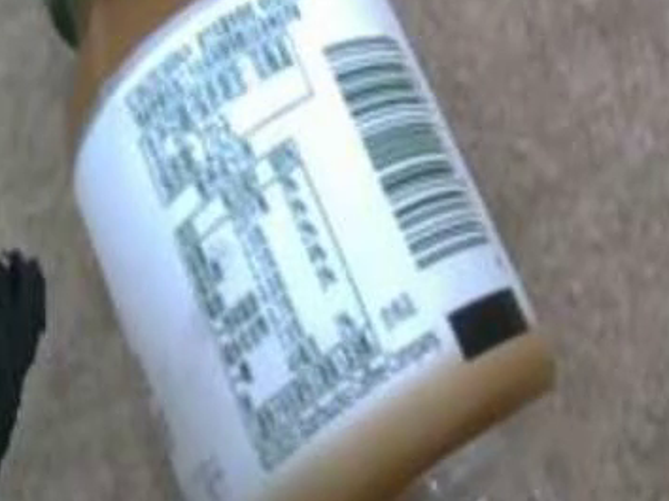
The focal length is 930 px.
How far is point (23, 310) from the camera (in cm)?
12.1
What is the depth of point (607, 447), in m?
0.163
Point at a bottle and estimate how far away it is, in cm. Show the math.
Location: (261, 16)
Endpoints: (157, 407), (515, 270)
Size in the image = sqrt((515 - 157)^2 + (407 - 270)^2) = 383 px
True size: about 4.9 cm
Distance from the camera = focal length * true size / size in the image = 930 * 4.9 / 383 = 11.9 cm
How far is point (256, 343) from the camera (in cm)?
11.2
